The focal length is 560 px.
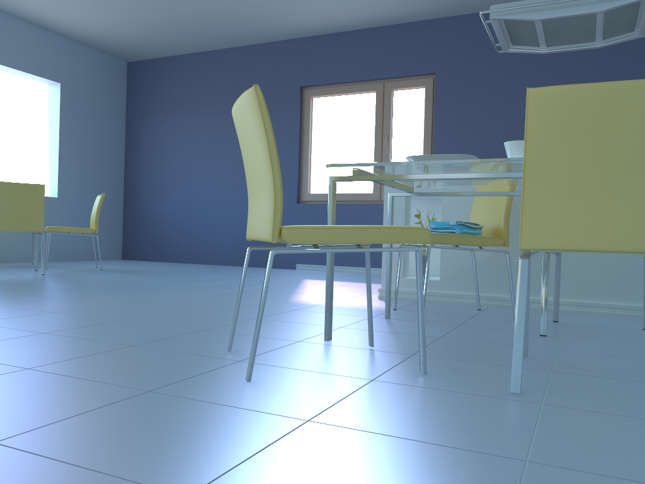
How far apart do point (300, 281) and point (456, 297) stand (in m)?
1.62

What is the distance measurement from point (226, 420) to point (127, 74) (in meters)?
6.90

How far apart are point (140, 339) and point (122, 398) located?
0.68m

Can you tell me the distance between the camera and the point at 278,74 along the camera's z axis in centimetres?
613

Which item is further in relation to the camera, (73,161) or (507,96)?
(73,161)

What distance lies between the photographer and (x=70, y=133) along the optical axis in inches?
249

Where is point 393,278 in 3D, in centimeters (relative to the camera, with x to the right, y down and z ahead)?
(41, 21, 326)

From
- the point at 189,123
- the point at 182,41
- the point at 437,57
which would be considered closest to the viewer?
the point at 437,57

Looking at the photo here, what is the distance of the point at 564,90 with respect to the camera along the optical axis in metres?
1.22

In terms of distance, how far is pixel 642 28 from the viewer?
10.3 ft

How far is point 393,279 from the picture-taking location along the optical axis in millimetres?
3262

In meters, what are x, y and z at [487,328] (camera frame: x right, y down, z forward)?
(0.67, 0.35, 2.27)

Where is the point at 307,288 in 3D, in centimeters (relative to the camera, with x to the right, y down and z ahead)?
(-10, 32, 379)

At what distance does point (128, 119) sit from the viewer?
705 centimetres

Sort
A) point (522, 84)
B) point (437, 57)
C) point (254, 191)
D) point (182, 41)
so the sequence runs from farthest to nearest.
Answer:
1. point (182, 41)
2. point (437, 57)
3. point (522, 84)
4. point (254, 191)

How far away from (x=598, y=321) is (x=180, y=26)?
4.97 m

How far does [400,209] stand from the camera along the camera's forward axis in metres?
3.25

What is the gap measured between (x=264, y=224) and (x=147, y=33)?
544cm

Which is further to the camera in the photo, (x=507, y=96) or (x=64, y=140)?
(x=64, y=140)

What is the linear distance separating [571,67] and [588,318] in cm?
305

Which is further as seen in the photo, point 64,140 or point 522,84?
point 64,140

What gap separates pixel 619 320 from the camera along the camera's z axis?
2.63m

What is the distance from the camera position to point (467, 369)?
152 cm
